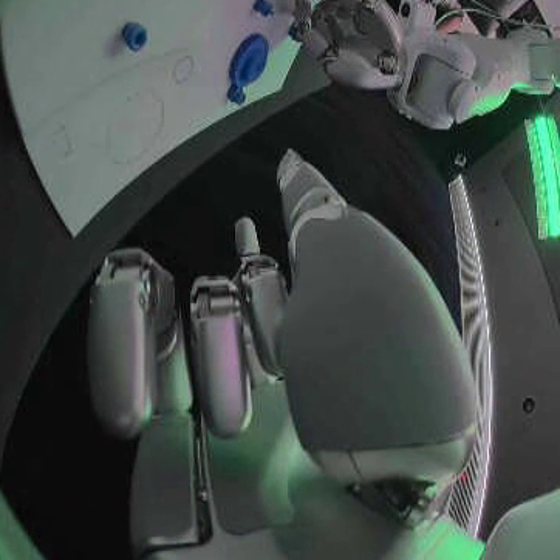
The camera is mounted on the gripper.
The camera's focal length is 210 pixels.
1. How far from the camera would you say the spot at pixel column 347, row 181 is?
1.06 metres.
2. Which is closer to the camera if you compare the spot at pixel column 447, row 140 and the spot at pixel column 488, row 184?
The spot at pixel column 488, row 184.
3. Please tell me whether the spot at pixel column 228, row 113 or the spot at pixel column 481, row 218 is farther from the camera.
The spot at pixel column 481, row 218.
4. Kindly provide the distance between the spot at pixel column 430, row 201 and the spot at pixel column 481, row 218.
0.58 metres.
